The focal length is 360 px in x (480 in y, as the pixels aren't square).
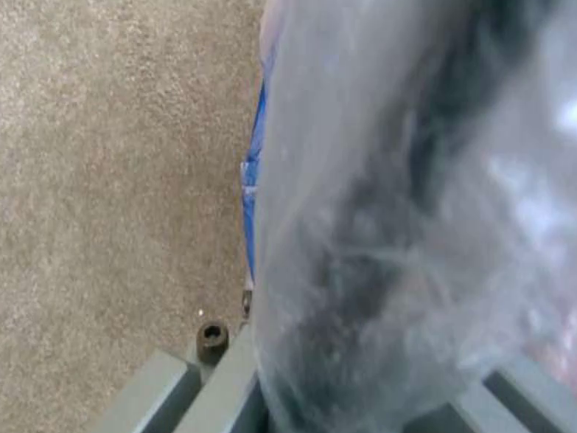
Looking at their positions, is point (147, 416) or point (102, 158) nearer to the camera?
point (147, 416)

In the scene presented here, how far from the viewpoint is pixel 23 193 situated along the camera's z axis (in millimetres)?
263

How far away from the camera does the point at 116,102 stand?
280mm

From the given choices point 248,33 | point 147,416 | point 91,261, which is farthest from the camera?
point 248,33

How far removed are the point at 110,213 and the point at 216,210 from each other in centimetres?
8.3

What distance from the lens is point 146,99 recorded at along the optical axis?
284 mm

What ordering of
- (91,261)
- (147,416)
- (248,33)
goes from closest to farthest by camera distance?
(147,416), (91,261), (248,33)

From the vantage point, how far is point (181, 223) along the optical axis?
0.935 feet

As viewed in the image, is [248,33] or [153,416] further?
[248,33]

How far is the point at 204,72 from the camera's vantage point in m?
0.295

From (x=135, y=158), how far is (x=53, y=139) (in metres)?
0.063

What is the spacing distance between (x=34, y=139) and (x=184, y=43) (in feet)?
0.427

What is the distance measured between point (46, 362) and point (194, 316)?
11.4cm

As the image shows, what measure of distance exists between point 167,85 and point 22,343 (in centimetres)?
18.7

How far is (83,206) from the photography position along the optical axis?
0.271 m

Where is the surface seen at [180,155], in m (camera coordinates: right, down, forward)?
(-0.088, -0.037, 0.287)

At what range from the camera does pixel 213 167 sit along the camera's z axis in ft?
0.959

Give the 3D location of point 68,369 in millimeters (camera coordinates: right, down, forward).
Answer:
(-169, 88, 263)

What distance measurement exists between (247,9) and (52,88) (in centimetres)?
16.4

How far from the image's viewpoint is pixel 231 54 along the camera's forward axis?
30.0 centimetres

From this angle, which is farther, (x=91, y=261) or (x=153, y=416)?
(x=91, y=261)

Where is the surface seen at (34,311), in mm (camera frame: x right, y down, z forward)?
(-194, 54, 260)

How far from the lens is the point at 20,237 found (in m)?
0.261
